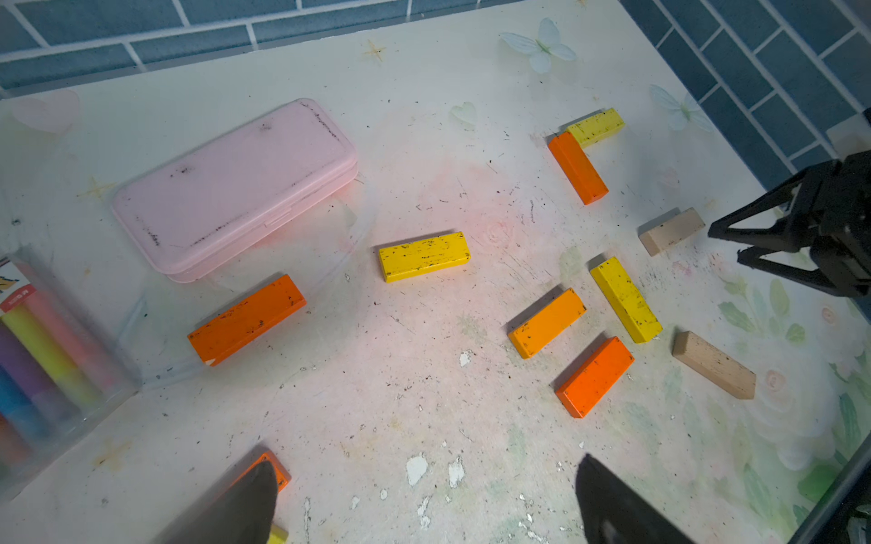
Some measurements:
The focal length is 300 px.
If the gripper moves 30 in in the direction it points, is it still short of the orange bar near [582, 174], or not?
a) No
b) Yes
a
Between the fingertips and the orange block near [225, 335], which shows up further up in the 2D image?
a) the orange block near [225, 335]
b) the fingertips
a
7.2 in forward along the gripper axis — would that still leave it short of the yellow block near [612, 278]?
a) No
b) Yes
b
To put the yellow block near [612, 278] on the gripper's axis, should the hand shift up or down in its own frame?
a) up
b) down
b
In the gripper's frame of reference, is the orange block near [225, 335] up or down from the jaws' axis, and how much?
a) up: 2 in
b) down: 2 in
b
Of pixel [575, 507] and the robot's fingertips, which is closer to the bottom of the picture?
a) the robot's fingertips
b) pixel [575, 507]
b
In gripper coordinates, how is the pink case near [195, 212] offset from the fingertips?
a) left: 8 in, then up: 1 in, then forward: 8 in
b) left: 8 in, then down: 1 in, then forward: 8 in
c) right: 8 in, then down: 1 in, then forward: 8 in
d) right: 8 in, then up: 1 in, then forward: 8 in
a
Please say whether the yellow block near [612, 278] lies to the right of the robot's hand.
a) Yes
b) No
a
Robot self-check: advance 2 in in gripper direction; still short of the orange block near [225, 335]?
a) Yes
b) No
a
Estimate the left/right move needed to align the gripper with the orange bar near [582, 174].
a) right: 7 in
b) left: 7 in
a
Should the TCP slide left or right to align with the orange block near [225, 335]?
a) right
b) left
b
